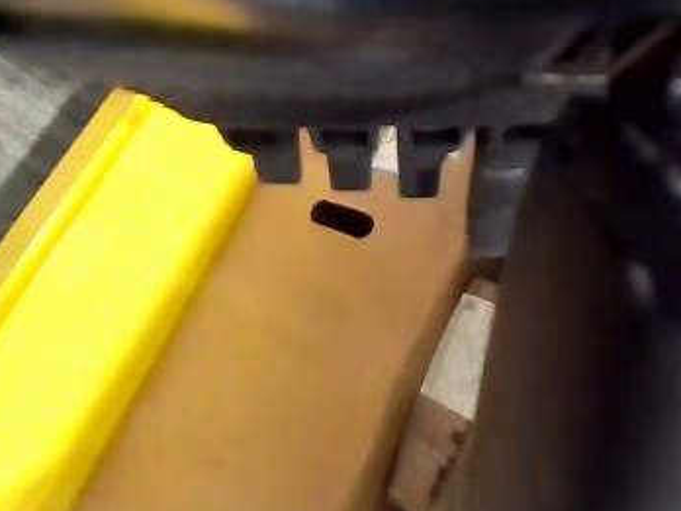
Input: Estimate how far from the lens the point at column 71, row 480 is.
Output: Roughly 652 millimeters
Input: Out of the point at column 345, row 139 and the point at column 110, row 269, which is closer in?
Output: The point at column 345, row 139
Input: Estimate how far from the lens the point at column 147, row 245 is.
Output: Roughly 606 millimeters
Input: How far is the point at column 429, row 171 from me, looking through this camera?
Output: Roughly 142 millimeters
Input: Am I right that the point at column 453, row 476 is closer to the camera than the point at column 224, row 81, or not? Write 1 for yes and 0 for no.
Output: 0
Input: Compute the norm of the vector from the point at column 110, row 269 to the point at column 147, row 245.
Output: Roughly 41 millimeters
